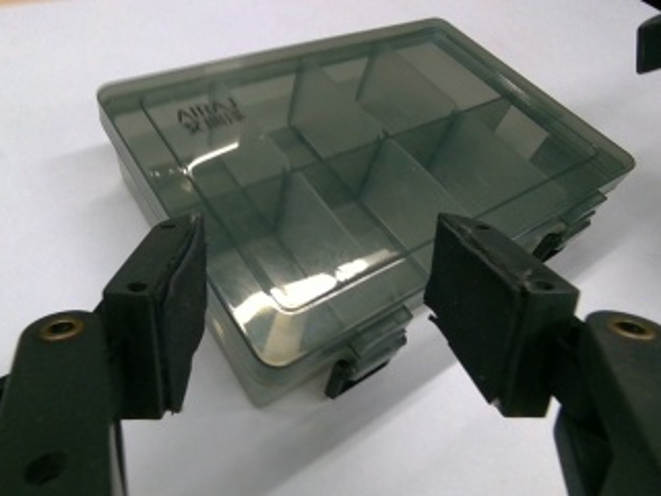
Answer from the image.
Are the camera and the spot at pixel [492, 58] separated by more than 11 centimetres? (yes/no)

yes

